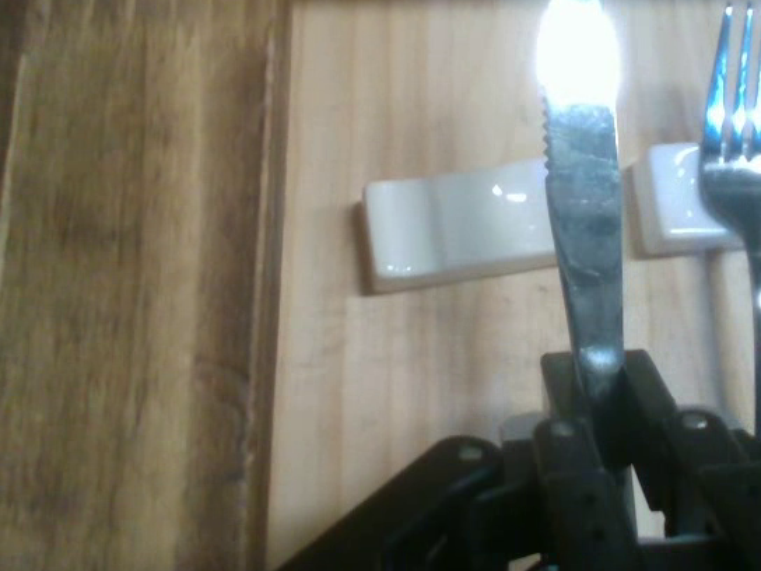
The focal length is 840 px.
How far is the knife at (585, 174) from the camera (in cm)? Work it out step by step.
Physical size ≈ 1.4 cm
Endpoints: (547, 175), (619, 174)
Size in pixels = √((619 − 547)² + (175 − 174)²) = 72 px
Distance = focal length × physical size / size in pixels = 840 × 1.4 / 72 = 16.3 cm
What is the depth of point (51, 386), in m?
0.149
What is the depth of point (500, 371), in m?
0.260
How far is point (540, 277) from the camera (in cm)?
26.7
